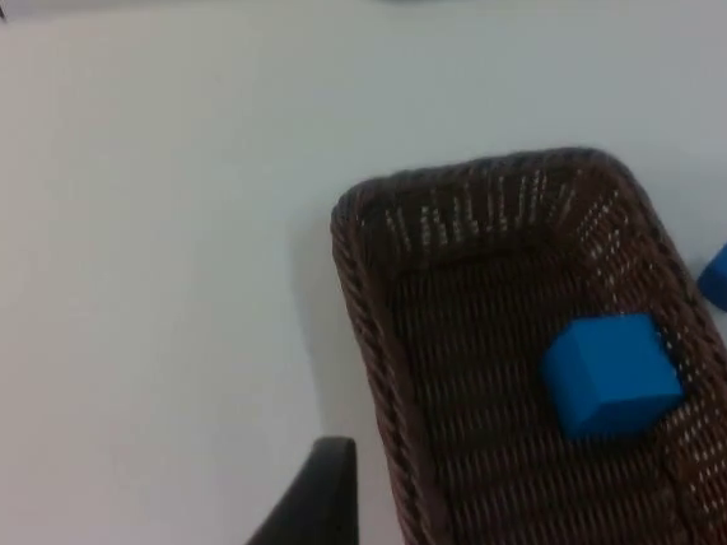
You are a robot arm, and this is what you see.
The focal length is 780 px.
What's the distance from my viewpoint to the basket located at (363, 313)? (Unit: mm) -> 421 mm, roughly.
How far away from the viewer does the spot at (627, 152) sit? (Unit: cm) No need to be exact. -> Around 59 cm.
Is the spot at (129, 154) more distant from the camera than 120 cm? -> no
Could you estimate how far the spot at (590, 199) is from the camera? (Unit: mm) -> I'd say 495 mm.
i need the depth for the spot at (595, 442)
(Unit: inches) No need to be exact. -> I'd say 18 in.
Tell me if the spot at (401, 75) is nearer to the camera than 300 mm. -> no
